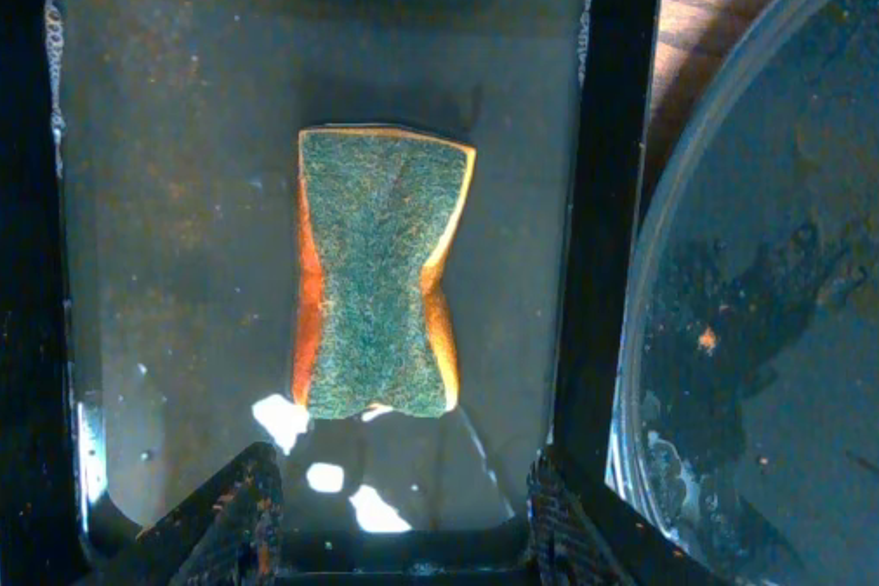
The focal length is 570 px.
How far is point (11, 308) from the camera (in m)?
0.165
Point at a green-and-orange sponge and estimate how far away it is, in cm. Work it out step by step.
Position in the image: (379, 273)
Endpoints: (376, 409), (388, 126)
Span in the image = sqrt((388 - 376)**2 + (409 - 126)**2) = 283 px
Physical span ~ 8.6 cm
Depth = focal length * physical span / span in the image = 570 * 8.6 / 283 = 17.3 cm
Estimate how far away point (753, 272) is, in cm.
20.9
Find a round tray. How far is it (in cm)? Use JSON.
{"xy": [801, 308], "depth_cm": 21.4}
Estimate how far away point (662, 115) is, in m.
0.201
